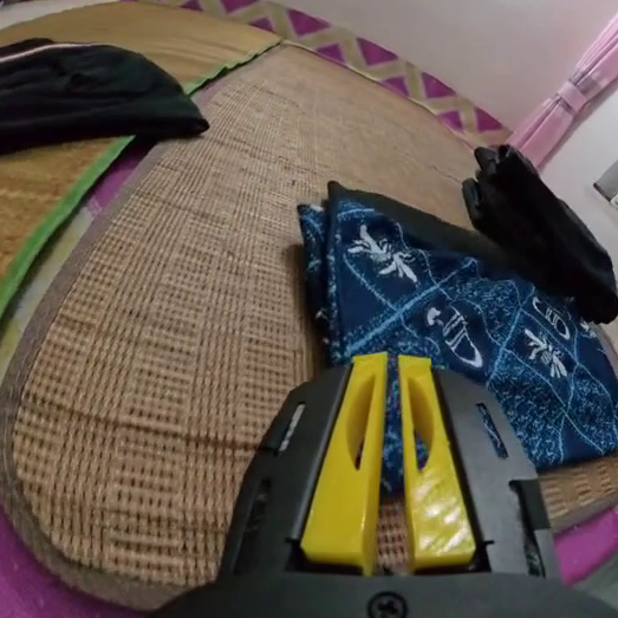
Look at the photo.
**Question:** How far is the spot at (515, 109) from where the picture was taken?
**Answer:** Roughly 170.0 cm from the viewpoint.

**Question:** Nearer to camera: the spot at (466, 227), or the spot at (161, 456)?
**Answer:** The spot at (161, 456), I think.

**Question:** Where along the depth axis is the spot at (284, 271), counting from the camera?
**Answer:** Maybe 33.1 cm.

**Question:** Need to know if the spot at (513, 474) is further from the camera than the spot at (199, 420). Yes or no?
**Answer:** no

**Question:** Say how far the spot at (199, 420) is from the spot at (284, 271).
**Answer:** Just about 17.1 cm.

